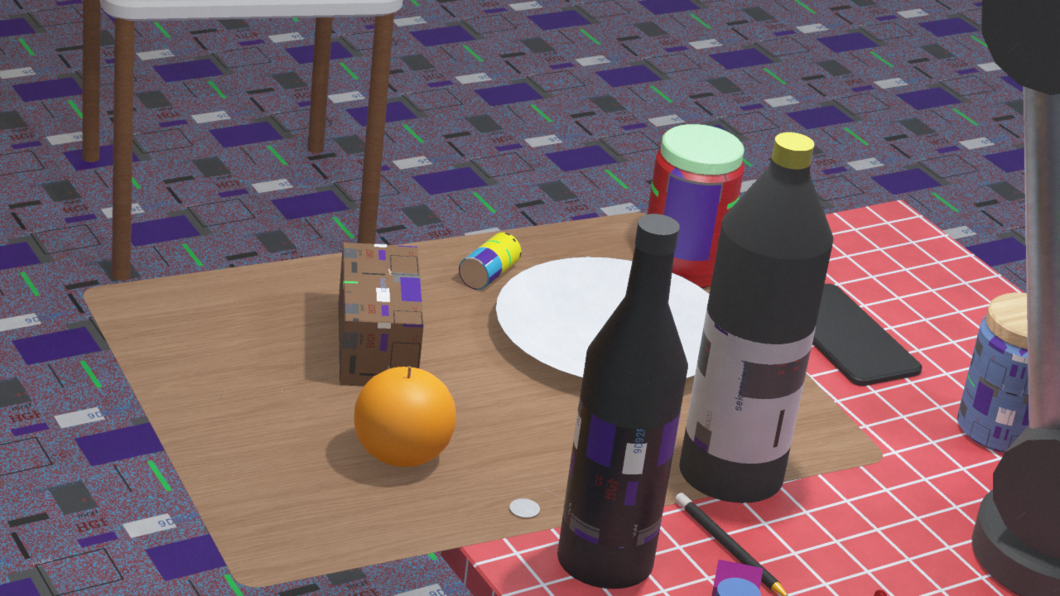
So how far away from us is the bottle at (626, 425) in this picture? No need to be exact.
1.6 m
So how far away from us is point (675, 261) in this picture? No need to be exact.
2.1 m
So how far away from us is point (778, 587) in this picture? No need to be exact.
1.7 m
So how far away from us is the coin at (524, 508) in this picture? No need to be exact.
1.8 m
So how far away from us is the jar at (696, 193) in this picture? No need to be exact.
2.0 m
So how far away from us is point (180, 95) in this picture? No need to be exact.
3.9 m
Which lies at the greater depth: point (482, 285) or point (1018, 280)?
Point (1018, 280)
